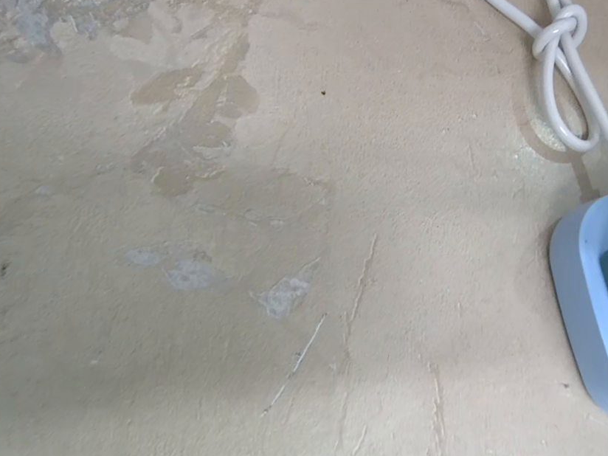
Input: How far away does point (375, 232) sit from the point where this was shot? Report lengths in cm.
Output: 22
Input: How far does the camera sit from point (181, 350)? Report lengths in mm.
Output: 212
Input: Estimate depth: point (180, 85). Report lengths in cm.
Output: 23
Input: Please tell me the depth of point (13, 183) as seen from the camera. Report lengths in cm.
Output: 22
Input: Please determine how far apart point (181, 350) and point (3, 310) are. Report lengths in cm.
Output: 6
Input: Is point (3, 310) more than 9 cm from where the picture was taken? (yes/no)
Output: Yes
